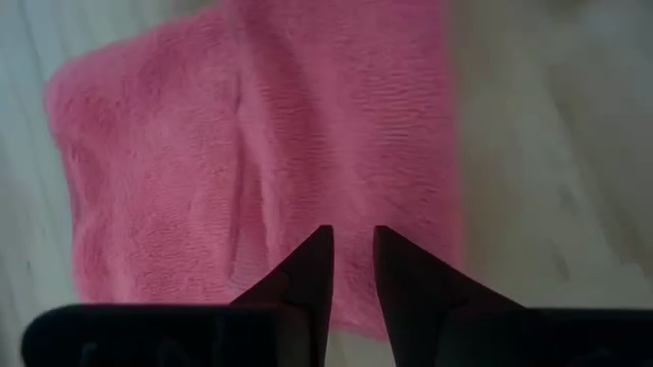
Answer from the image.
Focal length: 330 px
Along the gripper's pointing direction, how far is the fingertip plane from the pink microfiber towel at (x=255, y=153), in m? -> 0.050 metres
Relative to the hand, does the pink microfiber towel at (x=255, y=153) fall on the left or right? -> left
